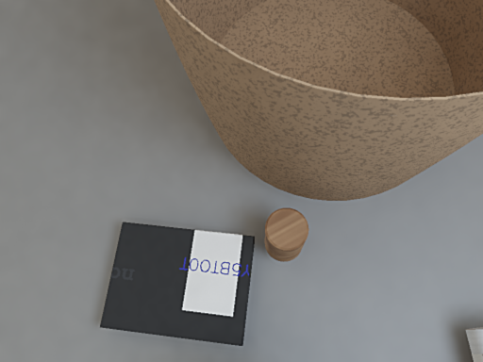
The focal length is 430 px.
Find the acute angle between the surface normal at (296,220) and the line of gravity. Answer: 1°
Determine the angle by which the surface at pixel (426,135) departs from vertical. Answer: 4°
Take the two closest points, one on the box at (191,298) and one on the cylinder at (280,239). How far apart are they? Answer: 0.8 centimetres
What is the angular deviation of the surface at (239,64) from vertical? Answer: 2°
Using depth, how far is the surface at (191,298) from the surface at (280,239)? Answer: 8.1 centimetres
